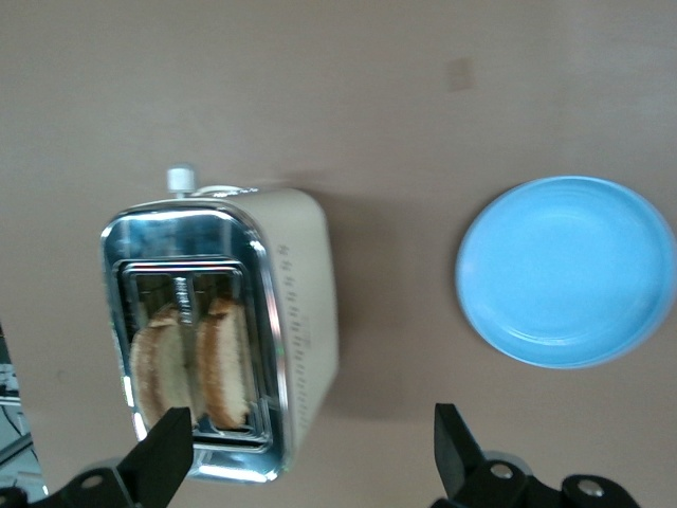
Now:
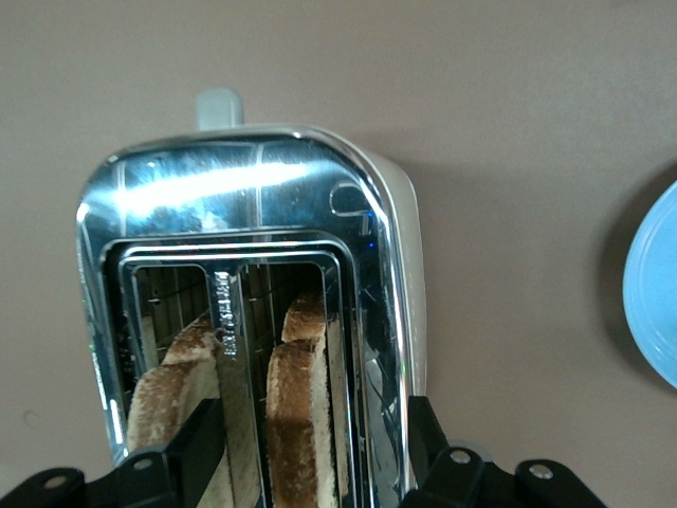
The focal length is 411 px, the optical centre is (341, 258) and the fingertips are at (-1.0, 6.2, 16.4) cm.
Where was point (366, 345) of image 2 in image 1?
[255, 316]
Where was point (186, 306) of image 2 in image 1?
[166, 294]
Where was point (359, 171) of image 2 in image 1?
[247, 228]
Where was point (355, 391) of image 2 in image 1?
[251, 339]
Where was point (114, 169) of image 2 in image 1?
[121, 221]
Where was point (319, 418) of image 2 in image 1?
[227, 352]
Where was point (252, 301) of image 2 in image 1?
[200, 292]
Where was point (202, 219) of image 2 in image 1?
[168, 250]
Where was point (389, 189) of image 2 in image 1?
[268, 233]
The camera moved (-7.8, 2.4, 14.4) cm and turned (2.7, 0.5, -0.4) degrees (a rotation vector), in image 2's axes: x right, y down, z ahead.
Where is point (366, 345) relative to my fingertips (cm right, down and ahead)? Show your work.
In image 1: (255, 316)
Lens distortion: small
Without the rotation = (255, 316) rotated by (-2.7, -0.5, 0.4) degrees = (250, 335)
Disparity in x = 250 − 366 = -116 px
Pixels from centre = 250 − 341 = -91 px
Depth = (focal length × move right − pixels from centre × move ahead) ÷ disparity = (411 × (-7.8) − (-91) × 14.4) ÷ (-116) = (-3205.8 − (-1310.4)) ÷ (-116) = -1895.4 ÷ (-116) = 16.3 cm
Right of the camera = (x − centre x) × depth ÷ focal length = (366 − 341) × 16.3 ÷ 411 = 1.0 cm
Down from the camera = (y − centre y) × depth ÷ focal length = (345 − 258) × 16.3 ÷ 411 = 3.5 cm
Offset = (right, down, depth) − fingertips = (1.0, 3.5, 16.3) − (-1.0, 6.2, 16.4) = (2.0, -2.7, -0.1) cm
Between the fingers? no
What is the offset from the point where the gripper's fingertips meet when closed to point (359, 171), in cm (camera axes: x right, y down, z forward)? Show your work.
In image 1: (247, 228)
Lens distortion: small
Without the rotation = (247, 228) rotated by (-2.7, -0.5, 0.4) degrees = (244, 247)
Disparity in x = 244 − 359 = -115 px
Pixels from centre = 244 − 341 = -97 px
Depth = (focal length × move right − pixels from centre × move ahead) ÷ disparity = (411 × (-7.8) − (-97) × 14.4) ÷ (-115) = (-3205.8 − (-1396.8)) ÷ (-115) = -1809 ÷ (-115) = 15.7 cm
Right of the camera = (x − centre x) × depth ÷ focal length = (359 − 341) × 15.7 ÷ 411 = 0.7 cm
Down from the camera = (y − centre y) × depth ÷ focal length = (171 − 258) × 15.7 ÷ 411 = -3.3 cm
Offset = (right, down, depth) − fingertips = (0.7, -3.3, 15.7) − (-1.0, 6.2, 16.4) = (1.7, -9.5, -0.7) cm
Between the fingers? no
